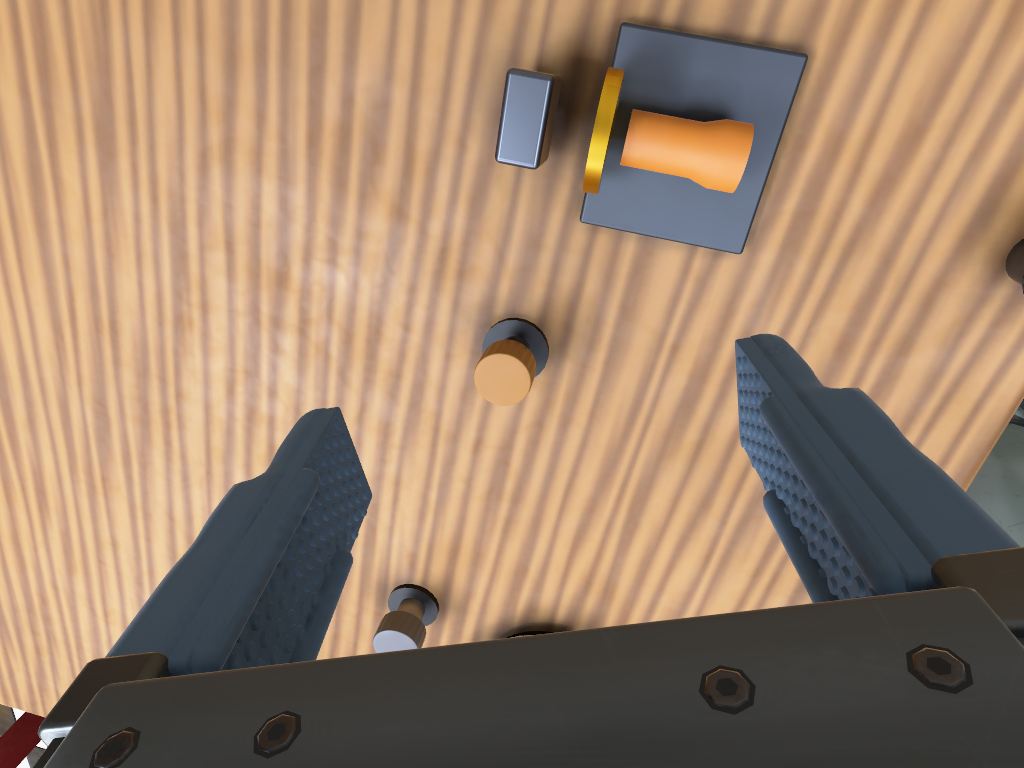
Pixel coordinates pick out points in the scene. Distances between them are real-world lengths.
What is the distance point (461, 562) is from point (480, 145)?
1.315 feet

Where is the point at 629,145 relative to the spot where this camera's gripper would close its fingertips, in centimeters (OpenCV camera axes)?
(6.6, -15.8, 23.3)

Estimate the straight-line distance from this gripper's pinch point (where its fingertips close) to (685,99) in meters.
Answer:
0.34

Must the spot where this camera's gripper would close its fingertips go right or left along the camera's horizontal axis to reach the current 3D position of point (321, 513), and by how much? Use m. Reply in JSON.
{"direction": "left", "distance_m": 0.048}

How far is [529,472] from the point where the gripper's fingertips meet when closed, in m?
0.43

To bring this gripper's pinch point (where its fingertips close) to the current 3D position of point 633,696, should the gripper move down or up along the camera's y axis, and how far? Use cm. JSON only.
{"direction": "down", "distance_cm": 1.9}

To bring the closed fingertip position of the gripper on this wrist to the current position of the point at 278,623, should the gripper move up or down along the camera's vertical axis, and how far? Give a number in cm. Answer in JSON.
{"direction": "down", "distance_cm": 3.3}

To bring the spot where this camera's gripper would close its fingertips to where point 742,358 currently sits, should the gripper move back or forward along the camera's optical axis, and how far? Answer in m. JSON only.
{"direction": "back", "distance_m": 0.020}

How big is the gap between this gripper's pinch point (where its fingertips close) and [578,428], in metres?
0.40

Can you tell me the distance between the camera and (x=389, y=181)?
480mm

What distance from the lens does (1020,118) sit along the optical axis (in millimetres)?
391

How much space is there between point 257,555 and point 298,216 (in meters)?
0.45

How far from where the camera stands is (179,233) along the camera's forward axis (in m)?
0.53

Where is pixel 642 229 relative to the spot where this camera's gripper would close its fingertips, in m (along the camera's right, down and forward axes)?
(0.088, -0.122, 0.297)

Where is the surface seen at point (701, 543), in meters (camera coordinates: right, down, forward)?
(0.175, 0.147, 0.572)

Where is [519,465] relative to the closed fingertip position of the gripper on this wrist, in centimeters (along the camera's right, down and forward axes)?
(0.0, 6.5, 41.8)

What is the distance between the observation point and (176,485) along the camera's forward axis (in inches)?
25.98

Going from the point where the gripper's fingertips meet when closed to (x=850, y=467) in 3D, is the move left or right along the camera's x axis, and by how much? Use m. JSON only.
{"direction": "right", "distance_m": 0.044}

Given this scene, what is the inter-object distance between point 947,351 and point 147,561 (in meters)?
0.82

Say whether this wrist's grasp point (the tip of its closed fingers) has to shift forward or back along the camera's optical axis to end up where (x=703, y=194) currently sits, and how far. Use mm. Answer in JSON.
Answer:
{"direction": "forward", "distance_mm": 279}
